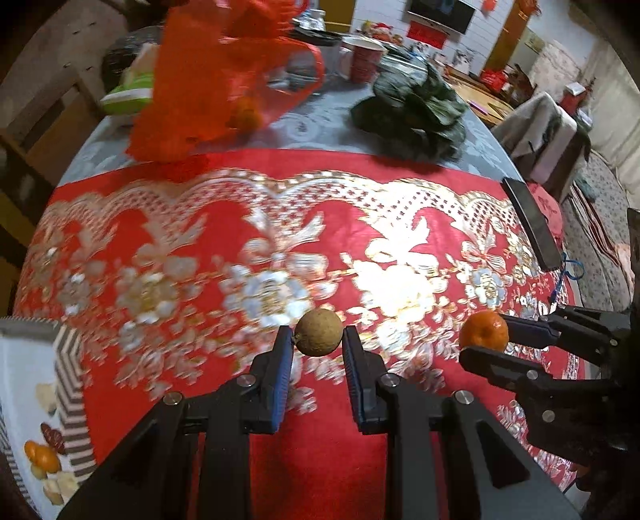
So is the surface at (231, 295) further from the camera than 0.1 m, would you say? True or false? true
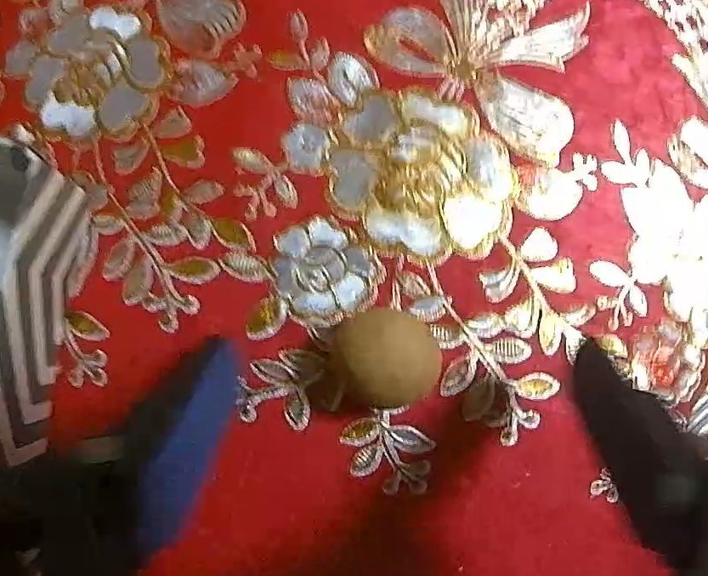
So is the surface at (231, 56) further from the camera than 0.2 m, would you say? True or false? false
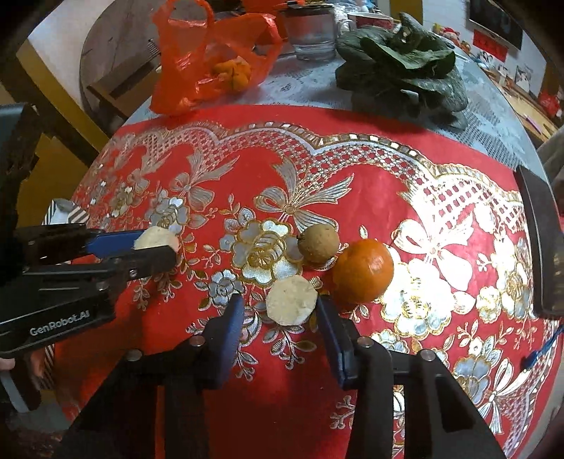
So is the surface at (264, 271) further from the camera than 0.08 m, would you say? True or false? true
